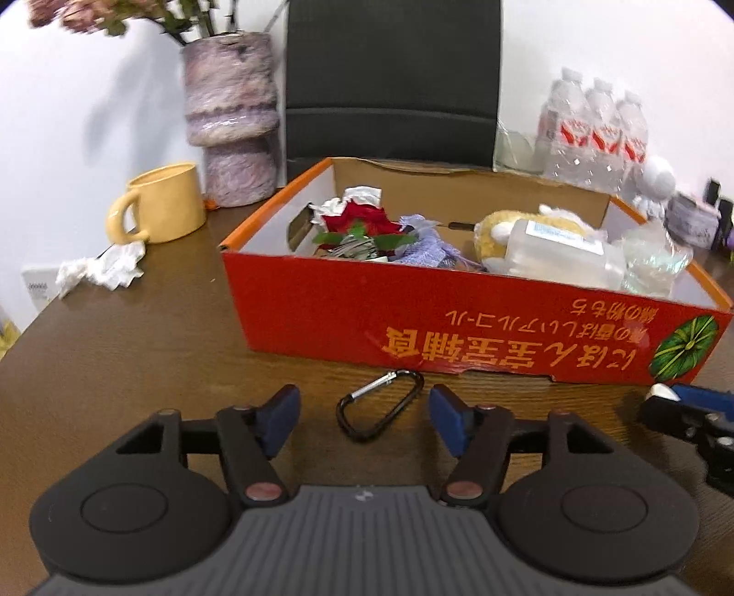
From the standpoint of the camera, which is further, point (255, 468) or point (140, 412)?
point (140, 412)

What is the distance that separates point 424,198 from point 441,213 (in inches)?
0.97

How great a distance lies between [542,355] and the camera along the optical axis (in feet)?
0.56

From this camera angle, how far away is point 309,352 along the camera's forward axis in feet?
0.66

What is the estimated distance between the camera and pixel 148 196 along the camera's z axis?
1.034 feet

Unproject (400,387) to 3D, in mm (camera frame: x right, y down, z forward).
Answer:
(20, 45, 188)

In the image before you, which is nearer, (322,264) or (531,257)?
(322,264)

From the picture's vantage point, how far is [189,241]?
0.35 m

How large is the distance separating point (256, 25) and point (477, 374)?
0.55m

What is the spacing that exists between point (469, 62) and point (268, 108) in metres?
0.26

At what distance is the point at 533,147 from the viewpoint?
0.44 m

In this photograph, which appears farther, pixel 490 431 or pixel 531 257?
pixel 531 257

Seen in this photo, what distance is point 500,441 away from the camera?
0.08 m

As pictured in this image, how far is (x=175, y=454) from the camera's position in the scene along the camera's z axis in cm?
6.9

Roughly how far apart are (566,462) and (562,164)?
0.50 meters

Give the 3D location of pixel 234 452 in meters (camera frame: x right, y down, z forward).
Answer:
(-0.031, 0.035, 0.073)

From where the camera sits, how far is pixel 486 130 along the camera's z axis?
348 millimetres

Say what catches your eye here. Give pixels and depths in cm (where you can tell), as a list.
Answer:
- red cardboard box (413, 307): 16.6 cm
- red fabric flower (363, 224): 23.3 cm
- black carabiner (379, 405): 17.7 cm
- crumpled tissue (103, 270): 27.6 cm
- yellow mug (158, 206): 32.7 cm
- clear plastic bottle (560, 252)
